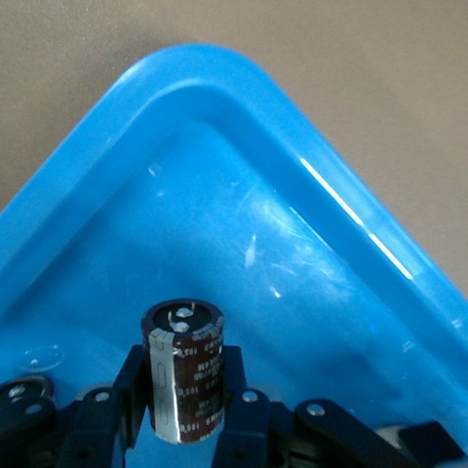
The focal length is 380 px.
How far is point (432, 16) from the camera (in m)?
0.157
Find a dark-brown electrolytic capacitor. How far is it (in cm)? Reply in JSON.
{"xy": [187, 385], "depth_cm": 12.7}
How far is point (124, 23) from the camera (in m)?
0.150
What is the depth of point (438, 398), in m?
0.202
